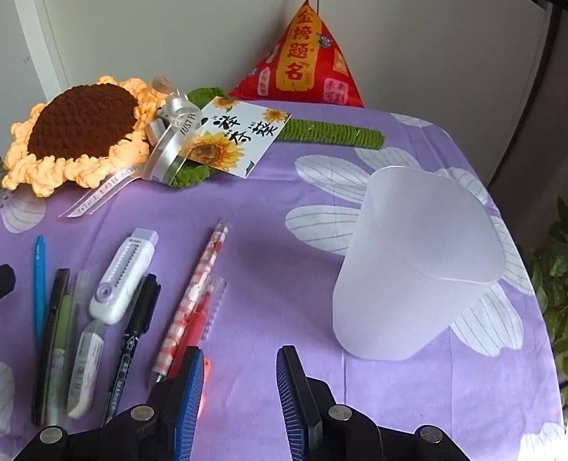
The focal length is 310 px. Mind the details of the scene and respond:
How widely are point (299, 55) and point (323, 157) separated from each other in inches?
8.61

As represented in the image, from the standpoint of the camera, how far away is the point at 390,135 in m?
0.357

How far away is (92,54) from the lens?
0.464m

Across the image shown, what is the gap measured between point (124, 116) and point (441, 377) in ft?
1.155

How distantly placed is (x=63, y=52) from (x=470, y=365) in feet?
2.597

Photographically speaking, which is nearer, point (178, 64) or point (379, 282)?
point (379, 282)

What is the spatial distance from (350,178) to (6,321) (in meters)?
0.329

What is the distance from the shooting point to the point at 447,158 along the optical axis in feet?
1.114

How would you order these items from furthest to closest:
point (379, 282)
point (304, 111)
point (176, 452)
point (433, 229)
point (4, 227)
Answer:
point (304, 111)
point (4, 227)
point (433, 229)
point (379, 282)
point (176, 452)

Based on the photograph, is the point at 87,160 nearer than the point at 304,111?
Yes

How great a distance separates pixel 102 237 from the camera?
0.735ft

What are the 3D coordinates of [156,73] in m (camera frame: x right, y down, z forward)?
(-0.238, -0.326, 0.525)

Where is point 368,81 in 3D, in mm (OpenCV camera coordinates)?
(178, -304, 562)

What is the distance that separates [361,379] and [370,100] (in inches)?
22.72

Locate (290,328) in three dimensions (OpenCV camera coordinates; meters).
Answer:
(0.005, 0.060, 0.185)

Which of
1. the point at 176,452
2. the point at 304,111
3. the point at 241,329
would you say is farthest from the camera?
the point at 304,111

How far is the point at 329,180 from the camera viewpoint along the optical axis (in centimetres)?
28.4

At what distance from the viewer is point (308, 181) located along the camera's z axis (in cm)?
28.0

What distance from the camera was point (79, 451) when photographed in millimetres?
49

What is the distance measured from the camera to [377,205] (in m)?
0.154

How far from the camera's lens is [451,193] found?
0.148 m

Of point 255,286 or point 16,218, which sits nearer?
point 255,286
